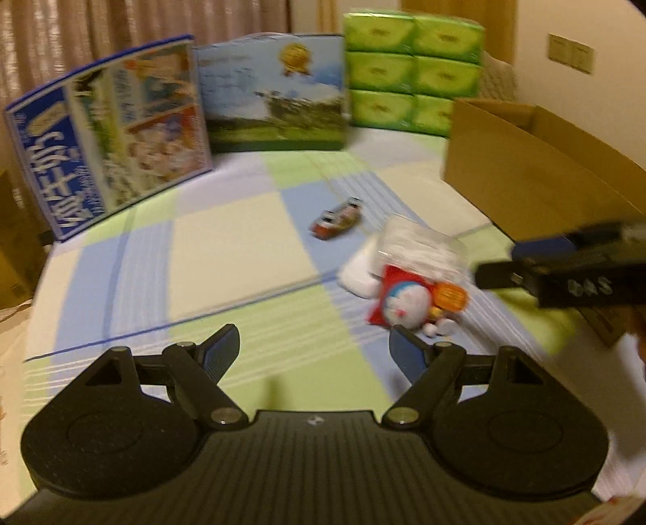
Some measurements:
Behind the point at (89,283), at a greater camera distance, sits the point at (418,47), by 153 millimeters.
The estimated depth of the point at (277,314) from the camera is 251 millimeters.
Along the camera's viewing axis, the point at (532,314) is 229 millimeters out.
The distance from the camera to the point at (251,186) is 411 millimeters.
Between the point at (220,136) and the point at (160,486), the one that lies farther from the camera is the point at (220,136).
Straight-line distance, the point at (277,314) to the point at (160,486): 216 millimeters.
